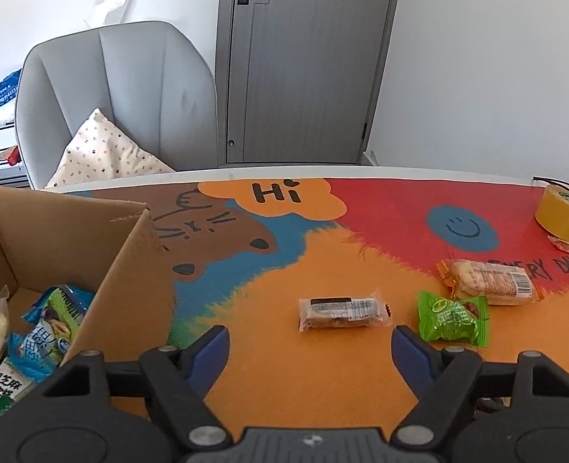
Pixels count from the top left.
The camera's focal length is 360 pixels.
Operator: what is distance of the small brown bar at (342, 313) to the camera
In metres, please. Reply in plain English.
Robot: Roughly 0.242 meters from the viewpoint.
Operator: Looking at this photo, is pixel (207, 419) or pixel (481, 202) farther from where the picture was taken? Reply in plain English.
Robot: Pixel (481, 202).
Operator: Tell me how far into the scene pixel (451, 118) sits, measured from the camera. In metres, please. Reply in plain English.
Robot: About 1.204 meters.
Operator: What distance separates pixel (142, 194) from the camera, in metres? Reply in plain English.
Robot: Estimated at 0.375 meters.
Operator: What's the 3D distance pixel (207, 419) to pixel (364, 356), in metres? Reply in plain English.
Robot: About 0.191 meters, straight-line.
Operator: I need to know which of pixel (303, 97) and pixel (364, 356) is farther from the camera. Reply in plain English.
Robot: Looks like pixel (303, 97).
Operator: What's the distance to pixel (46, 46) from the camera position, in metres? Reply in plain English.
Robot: Maybe 0.552 meters.
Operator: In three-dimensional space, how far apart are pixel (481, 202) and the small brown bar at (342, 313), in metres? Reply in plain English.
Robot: Straight line: 0.308 meters.
